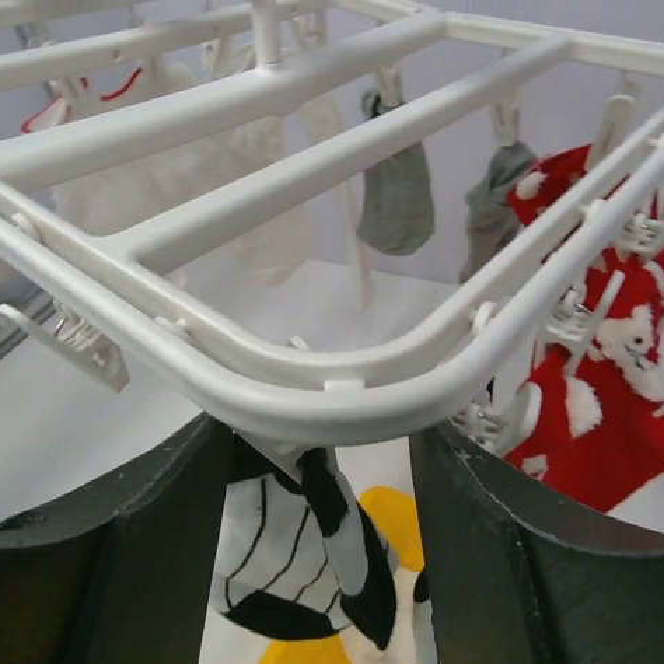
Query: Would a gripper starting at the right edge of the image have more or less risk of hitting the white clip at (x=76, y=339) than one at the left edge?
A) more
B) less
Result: B
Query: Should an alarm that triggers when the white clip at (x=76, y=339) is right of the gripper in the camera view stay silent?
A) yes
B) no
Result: A
